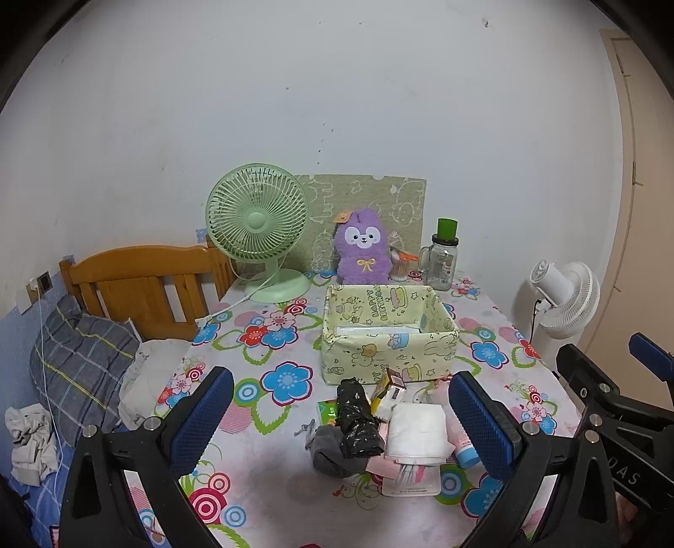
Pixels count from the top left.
farther from camera: the surface at <207, 482> than the surface at <255, 247>? (Y/N) Answer: N
Out of the surface at <469, 460> and the surface at <211, 288>, which one is the farther away? Answer: The surface at <211, 288>
I'd like the distance from the camera to the surface at <398, 497>. Answer: 225 mm
Distance of the surface at <441, 435> from the lens? Answer: 261 mm
please estimate depth for the surface at <410, 469> Answer: 247 mm
